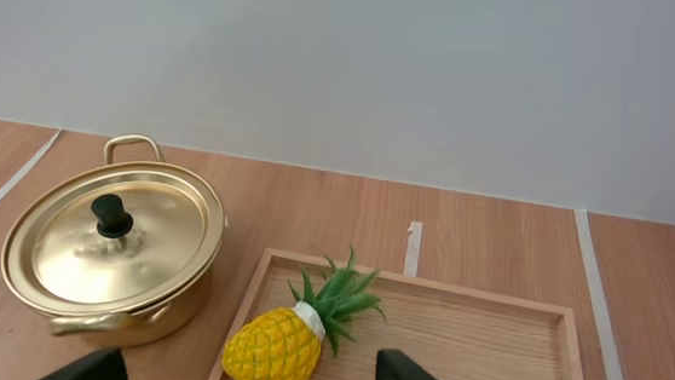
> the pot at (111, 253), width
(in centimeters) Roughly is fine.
Around 17 cm, I'd say.
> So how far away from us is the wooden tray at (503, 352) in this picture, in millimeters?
Close to 369 mm.
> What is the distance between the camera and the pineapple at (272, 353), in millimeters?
Roughly 309 mm.
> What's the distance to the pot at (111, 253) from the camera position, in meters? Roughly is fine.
I'd estimate 0.35 m.
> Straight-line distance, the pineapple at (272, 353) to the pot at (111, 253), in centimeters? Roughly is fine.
I'd say 15 cm.
